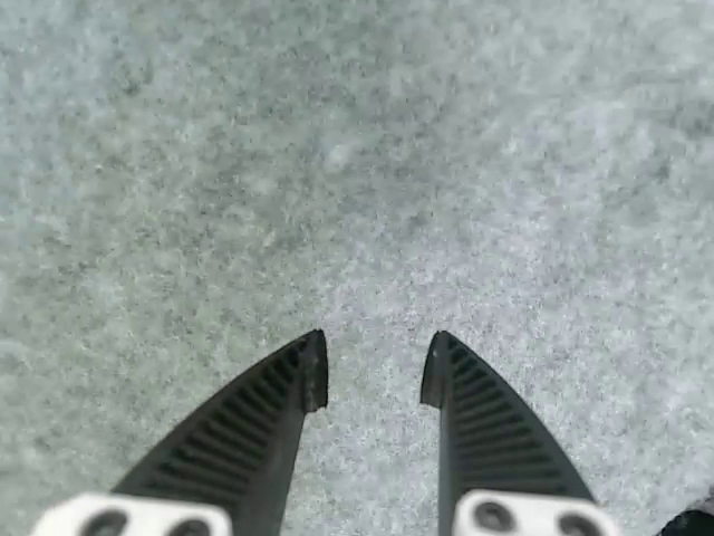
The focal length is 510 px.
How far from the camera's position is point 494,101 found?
0.491 ft

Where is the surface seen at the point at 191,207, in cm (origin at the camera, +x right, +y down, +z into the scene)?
(-4.8, -1.7, 15.2)

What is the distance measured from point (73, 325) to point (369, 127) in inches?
4.32

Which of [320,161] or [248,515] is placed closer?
[248,515]

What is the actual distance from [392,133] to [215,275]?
69 millimetres

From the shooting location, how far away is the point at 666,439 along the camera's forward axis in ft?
0.584

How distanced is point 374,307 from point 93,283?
0.087m

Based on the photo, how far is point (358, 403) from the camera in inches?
6.64

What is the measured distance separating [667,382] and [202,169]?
16.8 cm

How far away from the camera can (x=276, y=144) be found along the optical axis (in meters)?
0.149

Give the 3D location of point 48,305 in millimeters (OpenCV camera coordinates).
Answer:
(-93, 13, 157)

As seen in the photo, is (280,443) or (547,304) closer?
(280,443)

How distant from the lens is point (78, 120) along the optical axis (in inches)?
5.70

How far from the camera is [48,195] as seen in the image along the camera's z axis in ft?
0.490

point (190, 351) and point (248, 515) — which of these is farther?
point (190, 351)

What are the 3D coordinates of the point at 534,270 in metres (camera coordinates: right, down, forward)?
(0.058, 0.003, 0.161)

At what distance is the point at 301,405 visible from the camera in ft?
0.380

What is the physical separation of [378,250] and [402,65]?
5.5cm

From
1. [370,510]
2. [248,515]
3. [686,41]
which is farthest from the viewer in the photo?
[370,510]

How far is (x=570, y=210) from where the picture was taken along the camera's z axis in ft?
0.518

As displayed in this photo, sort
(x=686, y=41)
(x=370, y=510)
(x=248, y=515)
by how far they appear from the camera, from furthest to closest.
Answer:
1. (x=370, y=510)
2. (x=686, y=41)
3. (x=248, y=515)

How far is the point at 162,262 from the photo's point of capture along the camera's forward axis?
0.155 m
